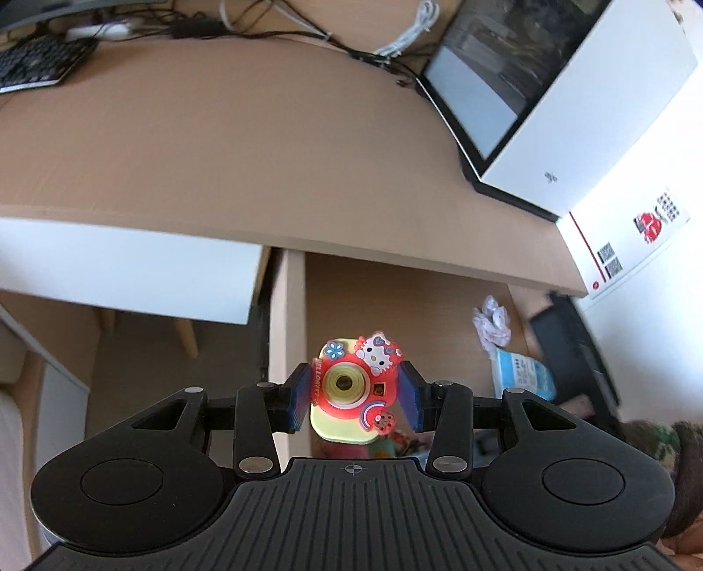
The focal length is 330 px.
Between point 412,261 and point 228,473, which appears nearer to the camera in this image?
point 228,473

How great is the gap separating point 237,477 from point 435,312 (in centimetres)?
43.3

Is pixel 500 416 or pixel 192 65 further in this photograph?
pixel 192 65

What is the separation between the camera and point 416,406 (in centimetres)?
10.3

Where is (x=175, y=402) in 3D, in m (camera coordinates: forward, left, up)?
(0.081, 0.050, -0.033)

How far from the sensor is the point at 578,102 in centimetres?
30.6

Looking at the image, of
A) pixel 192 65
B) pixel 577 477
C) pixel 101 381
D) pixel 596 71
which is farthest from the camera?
pixel 101 381

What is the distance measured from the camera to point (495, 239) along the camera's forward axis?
0.387 meters

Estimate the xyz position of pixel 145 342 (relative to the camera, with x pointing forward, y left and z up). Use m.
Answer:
(0.938, 0.682, -0.182)

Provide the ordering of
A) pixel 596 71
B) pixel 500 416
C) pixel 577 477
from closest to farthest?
pixel 577 477, pixel 500 416, pixel 596 71

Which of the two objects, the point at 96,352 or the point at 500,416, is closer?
the point at 500,416

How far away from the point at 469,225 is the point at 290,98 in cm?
29.4

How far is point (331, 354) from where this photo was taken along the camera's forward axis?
14.5 cm

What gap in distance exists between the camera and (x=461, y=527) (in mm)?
42

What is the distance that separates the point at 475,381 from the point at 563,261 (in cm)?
24.1

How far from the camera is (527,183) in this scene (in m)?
0.427

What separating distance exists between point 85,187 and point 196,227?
0.413 feet

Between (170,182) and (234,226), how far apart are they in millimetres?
80

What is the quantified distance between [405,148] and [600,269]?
1.200ft

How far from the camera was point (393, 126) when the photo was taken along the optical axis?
18.07 inches

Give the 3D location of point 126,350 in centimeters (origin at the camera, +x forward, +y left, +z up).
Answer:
(89.4, 73.6, -20.6)

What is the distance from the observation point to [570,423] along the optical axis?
6.7cm

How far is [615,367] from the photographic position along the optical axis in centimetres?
38.2
